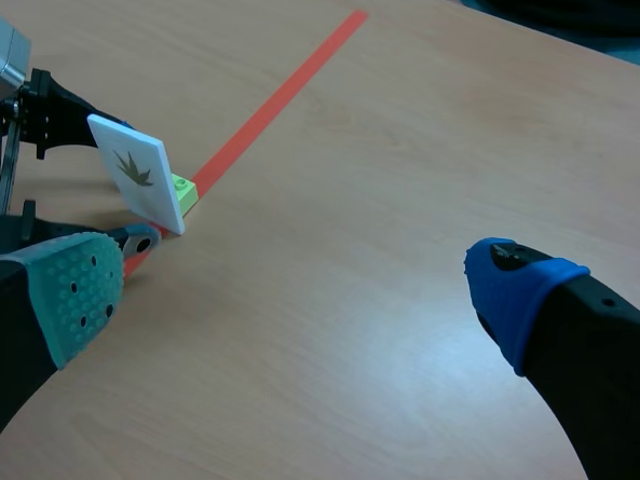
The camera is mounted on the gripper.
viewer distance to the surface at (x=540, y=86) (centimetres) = 45.9
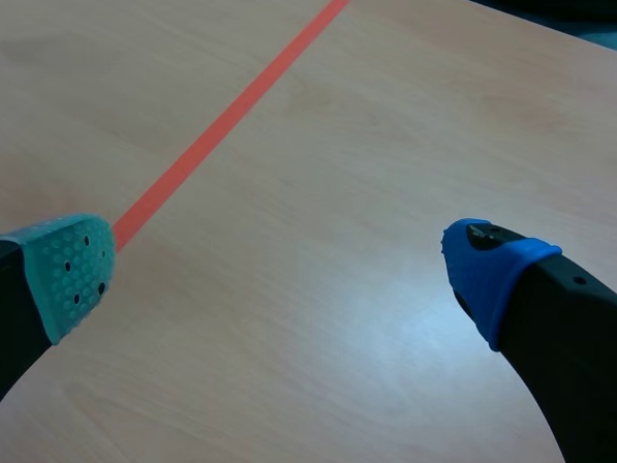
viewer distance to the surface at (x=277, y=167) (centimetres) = 37.0
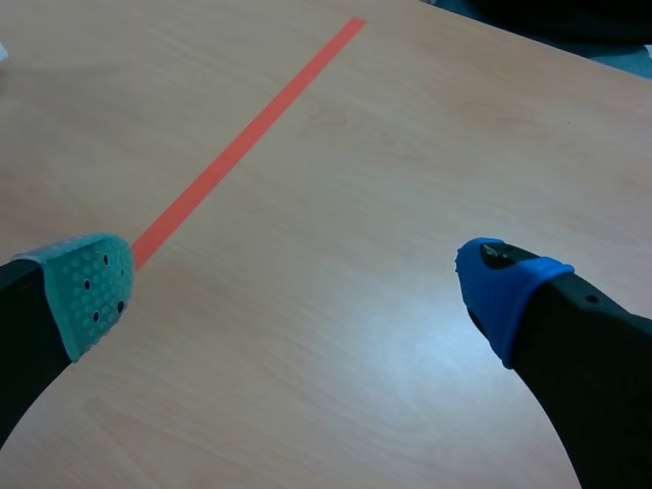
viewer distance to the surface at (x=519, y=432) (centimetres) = 27.7
